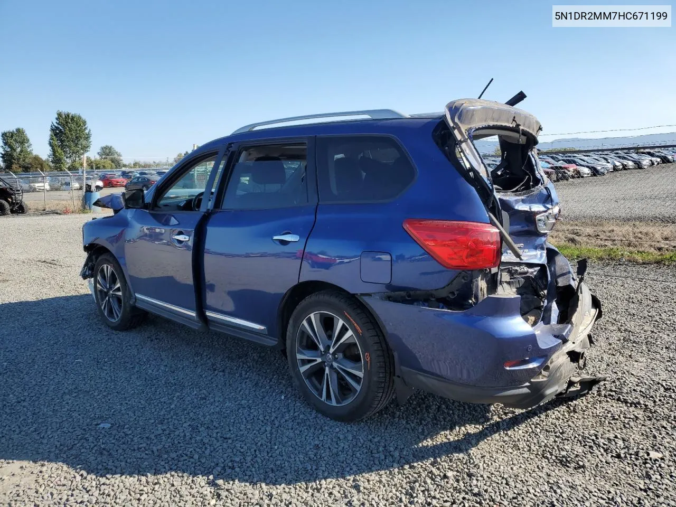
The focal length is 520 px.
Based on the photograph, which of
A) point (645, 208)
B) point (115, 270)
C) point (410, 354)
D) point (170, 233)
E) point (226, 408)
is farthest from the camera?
point (645, 208)

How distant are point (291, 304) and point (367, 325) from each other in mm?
727

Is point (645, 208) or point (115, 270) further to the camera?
point (645, 208)

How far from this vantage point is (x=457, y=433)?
3201 millimetres

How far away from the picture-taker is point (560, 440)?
10.1ft

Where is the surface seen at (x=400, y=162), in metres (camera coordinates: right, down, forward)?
(0.37, -0.54, 3.13)

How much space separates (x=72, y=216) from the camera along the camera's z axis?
1819cm

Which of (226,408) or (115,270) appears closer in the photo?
(226,408)

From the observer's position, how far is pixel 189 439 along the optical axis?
316cm

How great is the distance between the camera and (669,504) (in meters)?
2.50

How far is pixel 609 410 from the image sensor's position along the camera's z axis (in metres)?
3.40

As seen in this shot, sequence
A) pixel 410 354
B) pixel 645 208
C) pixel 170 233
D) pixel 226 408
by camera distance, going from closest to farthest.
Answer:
pixel 410 354 → pixel 226 408 → pixel 170 233 → pixel 645 208

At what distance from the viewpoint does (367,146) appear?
11.0 feet

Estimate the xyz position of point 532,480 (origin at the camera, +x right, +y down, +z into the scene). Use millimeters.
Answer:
(1005, 1174, 2705)

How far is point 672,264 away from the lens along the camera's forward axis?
7.43 m

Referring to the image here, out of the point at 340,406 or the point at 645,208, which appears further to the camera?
the point at 645,208

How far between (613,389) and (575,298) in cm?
73

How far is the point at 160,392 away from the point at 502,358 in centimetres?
246

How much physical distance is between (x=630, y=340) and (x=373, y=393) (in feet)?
9.19

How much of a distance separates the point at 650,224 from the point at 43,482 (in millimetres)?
12293

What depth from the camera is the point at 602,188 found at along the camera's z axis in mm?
24156

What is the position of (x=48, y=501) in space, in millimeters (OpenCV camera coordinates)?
(-1445, 1242, 2617)

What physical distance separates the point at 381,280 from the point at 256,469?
1243 mm
